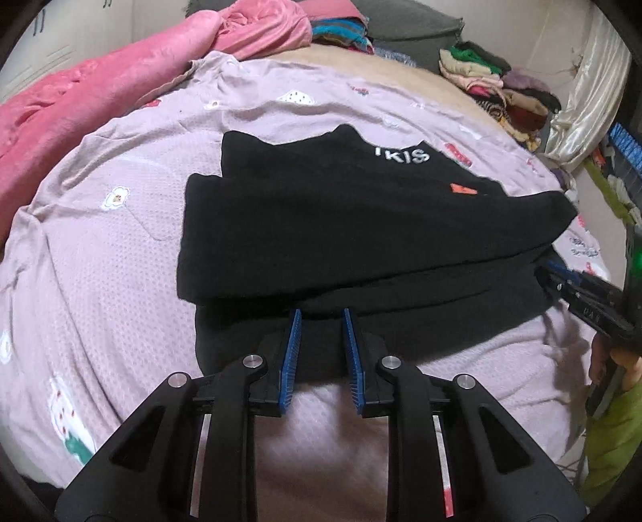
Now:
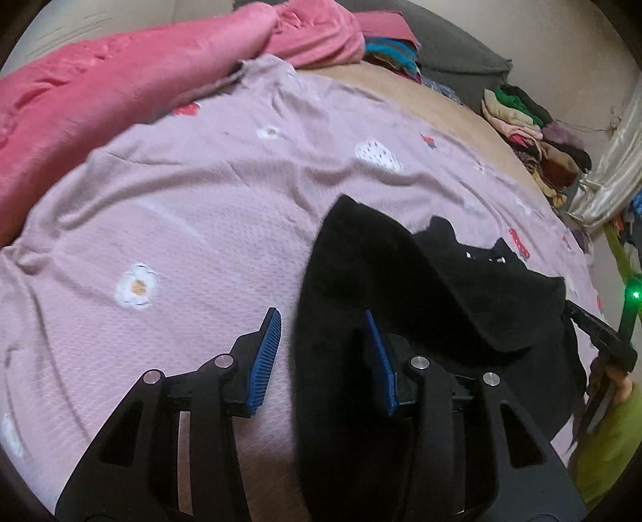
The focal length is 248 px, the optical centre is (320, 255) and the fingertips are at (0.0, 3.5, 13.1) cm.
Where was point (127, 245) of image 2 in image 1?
[110, 180]
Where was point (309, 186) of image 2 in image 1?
[232, 121]
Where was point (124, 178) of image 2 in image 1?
[107, 148]
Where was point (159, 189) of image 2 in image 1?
[131, 148]
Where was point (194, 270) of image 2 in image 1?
[153, 181]
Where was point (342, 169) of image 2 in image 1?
[258, 108]
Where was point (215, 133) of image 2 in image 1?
[172, 112]
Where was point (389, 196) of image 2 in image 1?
[300, 120]
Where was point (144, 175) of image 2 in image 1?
[121, 142]
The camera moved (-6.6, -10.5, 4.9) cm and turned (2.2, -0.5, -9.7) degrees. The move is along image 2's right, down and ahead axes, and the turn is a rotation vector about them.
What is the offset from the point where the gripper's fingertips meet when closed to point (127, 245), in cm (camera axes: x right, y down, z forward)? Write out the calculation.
In image 1: (110, 180)
Lens distortion: too large to triangulate
Estimated depth ≈ 14.7 cm
Right of the camera ≈ -14.8 cm
Down from the camera ≈ -0.8 cm
From the fingertips = (right, down, depth) - fingertips = (-14.8, -0.8, 14.7) - (0.0, 3.5, 13.1) = (-14.8, -4.3, 1.6) cm
Is that point where the fingertips would close? no
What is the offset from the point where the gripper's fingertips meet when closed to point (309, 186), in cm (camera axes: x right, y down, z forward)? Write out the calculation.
In image 1: (232, 121)
Lens distortion: too large to triangulate
Estimated depth ≈ 20.7 cm
Right of the camera ≈ -0.9 cm
Down from the camera ≈ -6.0 cm
From the fingertips = (right, down, depth) - fingertips = (-0.9, -6.0, 20.7) - (0.0, 3.5, 13.1) = (-0.9, -9.5, 7.6) cm
Is that point where the fingertips would close? no
